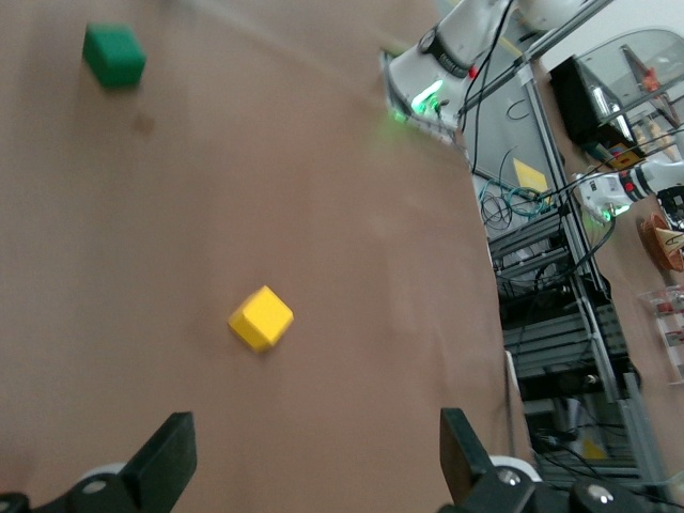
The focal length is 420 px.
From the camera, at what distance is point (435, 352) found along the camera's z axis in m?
0.73

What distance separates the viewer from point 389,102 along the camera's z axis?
37.13 inches

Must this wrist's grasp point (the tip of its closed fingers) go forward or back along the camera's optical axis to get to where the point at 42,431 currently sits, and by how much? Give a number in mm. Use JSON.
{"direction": "forward", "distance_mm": 208}

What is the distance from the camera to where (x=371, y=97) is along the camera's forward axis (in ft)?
2.96

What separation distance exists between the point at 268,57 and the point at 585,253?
110.5cm

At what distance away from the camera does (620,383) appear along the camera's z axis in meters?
1.19

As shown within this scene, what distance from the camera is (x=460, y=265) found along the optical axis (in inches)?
34.40

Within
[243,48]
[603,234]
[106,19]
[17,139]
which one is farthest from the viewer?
[603,234]

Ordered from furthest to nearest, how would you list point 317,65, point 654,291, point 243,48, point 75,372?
point 654,291 → point 317,65 → point 243,48 → point 75,372

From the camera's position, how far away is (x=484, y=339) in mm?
830

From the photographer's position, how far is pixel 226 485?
447 millimetres

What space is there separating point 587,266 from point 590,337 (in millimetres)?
220

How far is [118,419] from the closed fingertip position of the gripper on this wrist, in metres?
0.34

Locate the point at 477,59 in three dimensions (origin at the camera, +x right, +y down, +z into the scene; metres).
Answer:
(0.284, -0.436, 0.887)

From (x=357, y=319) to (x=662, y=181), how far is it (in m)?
1.14

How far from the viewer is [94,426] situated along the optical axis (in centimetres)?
39.7

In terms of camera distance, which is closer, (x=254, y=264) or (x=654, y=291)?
(x=254, y=264)

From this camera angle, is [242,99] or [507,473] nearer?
[507,473]

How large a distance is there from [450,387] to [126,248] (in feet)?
1.81

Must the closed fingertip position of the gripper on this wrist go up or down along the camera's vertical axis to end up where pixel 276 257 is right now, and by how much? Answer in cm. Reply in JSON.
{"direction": "up", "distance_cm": 6.8}

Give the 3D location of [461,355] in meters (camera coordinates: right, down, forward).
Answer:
(0.215, 0.175, 0.769)

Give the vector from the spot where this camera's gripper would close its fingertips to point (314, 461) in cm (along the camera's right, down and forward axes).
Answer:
(-2.8, 19.0, 35.5)

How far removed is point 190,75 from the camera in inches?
24.61

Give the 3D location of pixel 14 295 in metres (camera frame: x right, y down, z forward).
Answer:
(-0.320, 0.033, 0.397)

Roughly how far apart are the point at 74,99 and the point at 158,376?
35.2 centimetres

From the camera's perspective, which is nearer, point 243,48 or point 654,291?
point 243,48

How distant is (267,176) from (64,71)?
28.4 cm
